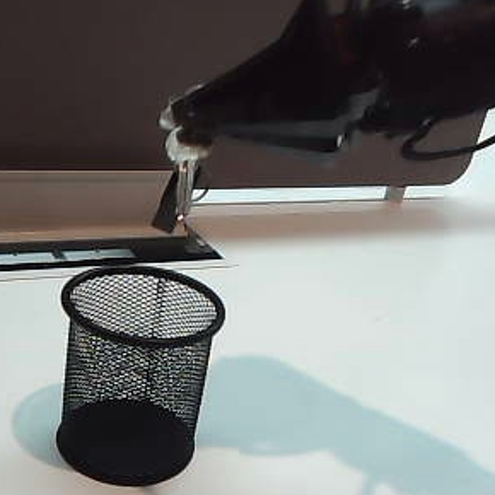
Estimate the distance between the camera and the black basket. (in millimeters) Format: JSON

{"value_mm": 469}

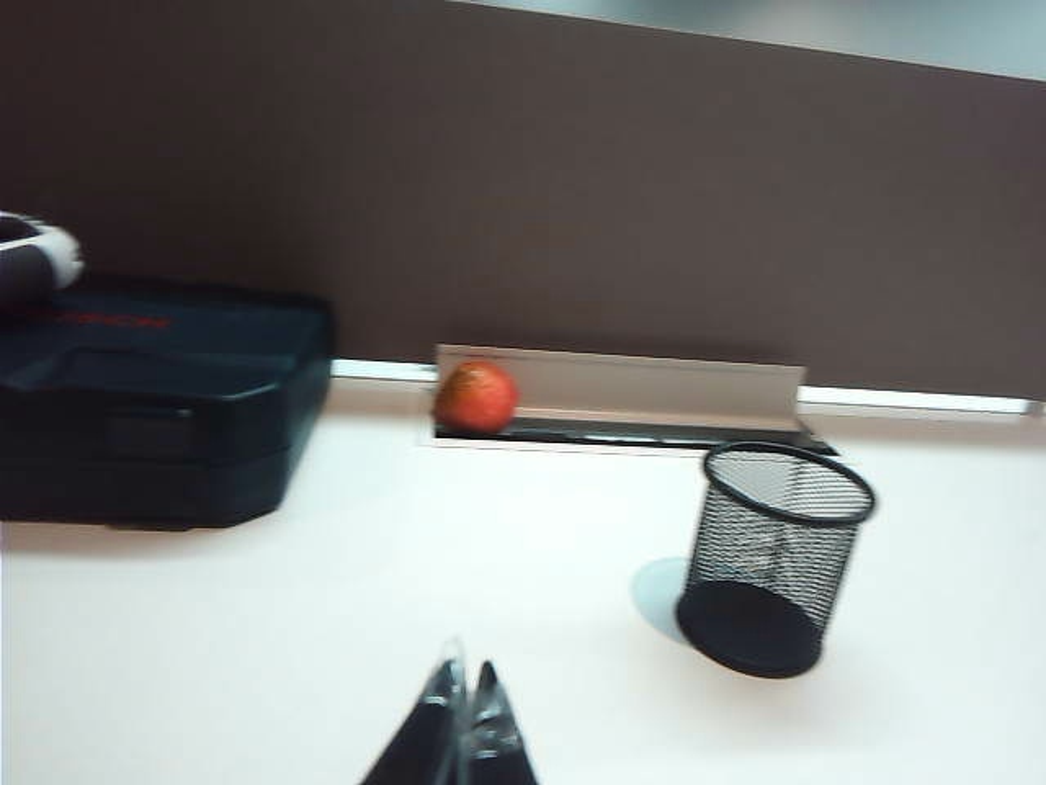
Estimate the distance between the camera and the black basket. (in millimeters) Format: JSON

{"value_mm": 377}

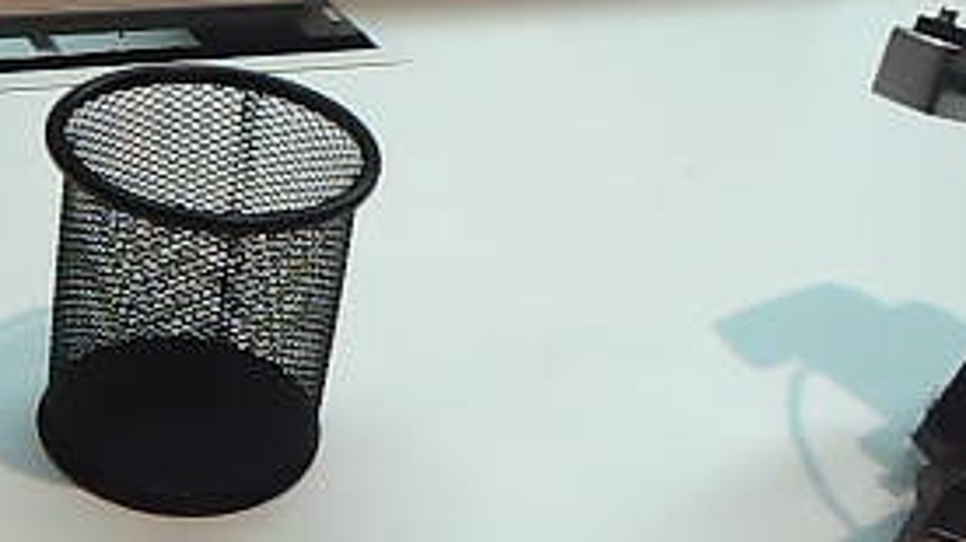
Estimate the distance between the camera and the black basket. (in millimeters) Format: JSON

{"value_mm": 471}

